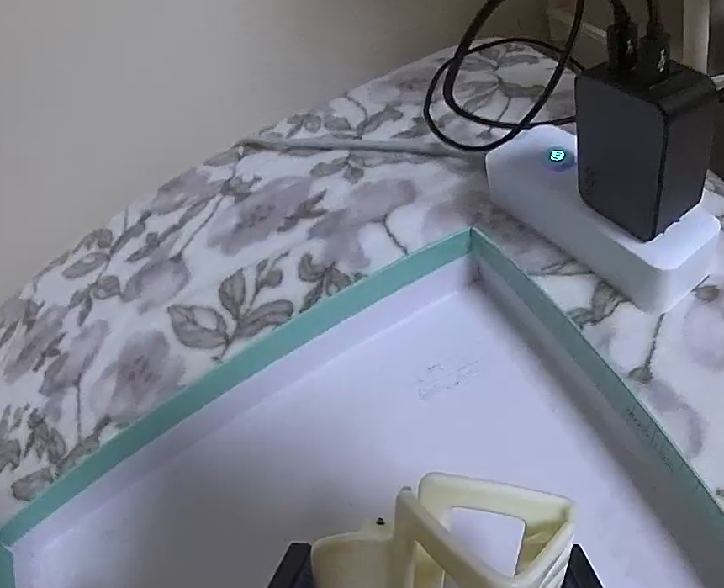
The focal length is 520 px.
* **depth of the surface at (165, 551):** 7.7 inches.
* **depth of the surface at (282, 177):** 14.0 inches.
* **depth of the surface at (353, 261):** 10.6 inches.
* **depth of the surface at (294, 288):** 10.7 inches.
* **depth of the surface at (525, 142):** 9.8 inches.
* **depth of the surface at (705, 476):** 5.7 inches.
